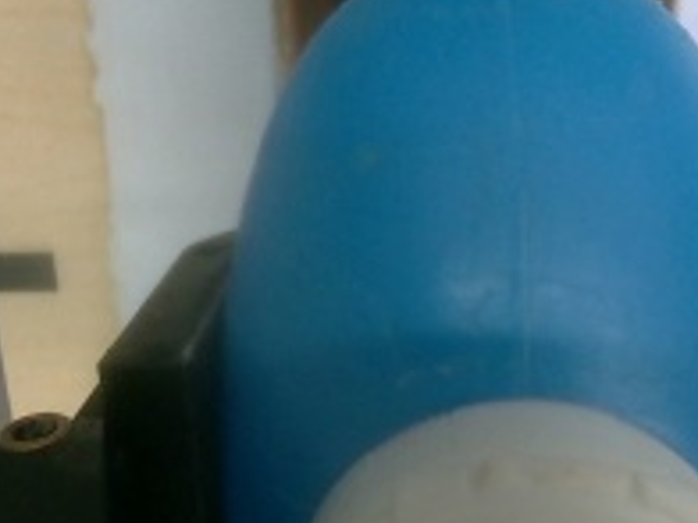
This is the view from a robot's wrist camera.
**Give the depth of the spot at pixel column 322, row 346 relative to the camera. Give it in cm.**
approximately 7.4 centimetres

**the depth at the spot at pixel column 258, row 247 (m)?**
approximately 0.083 metres

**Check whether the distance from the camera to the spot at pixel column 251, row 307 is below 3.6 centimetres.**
no

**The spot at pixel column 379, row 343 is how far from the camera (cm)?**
approximately 7.2 centimetres

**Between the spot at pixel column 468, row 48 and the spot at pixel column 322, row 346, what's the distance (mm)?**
approximately 35 millimetres

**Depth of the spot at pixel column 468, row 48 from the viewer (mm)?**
approximately 80 millimetres

